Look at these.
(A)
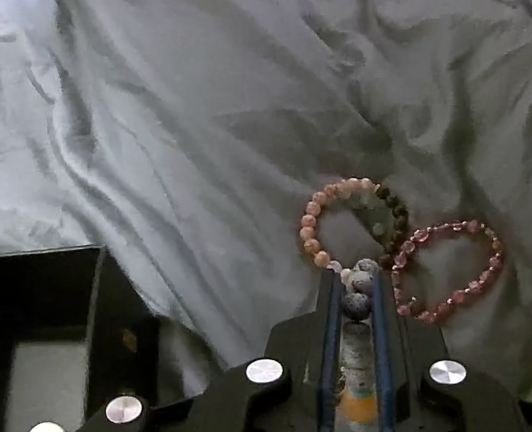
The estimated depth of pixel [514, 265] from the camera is 0.219 m.
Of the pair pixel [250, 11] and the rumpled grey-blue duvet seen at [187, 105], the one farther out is pixel [250, 11].
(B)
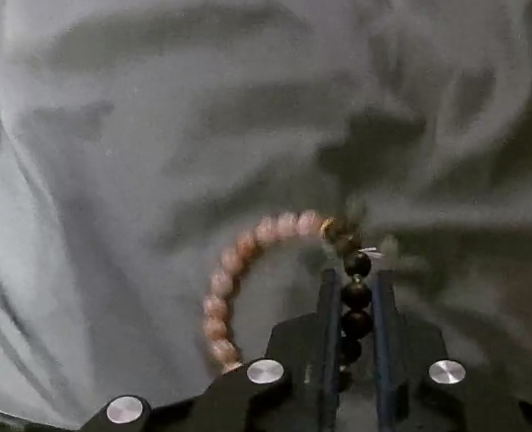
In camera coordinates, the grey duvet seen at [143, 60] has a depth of 0.178 m.
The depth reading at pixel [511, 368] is 0.134 m.
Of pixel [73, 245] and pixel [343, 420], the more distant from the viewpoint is pixel [73, 245].
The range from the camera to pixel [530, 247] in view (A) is 0.207 m.
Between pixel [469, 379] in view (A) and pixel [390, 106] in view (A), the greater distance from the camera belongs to pixel [390, 106] in view (A).
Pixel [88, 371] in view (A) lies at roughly 0.146 m from the camera.
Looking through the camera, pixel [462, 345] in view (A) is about 0.202 m away.
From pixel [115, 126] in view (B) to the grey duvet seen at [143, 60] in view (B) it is 0.032 m.
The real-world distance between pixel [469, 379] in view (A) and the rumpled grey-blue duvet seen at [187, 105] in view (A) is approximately 0.247 m.
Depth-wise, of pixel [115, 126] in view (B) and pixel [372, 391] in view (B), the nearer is pixel [372, 391] in view (B).
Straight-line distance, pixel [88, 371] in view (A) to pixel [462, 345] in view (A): 0.169 m.
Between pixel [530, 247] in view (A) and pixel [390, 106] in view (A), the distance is 0.132 m.
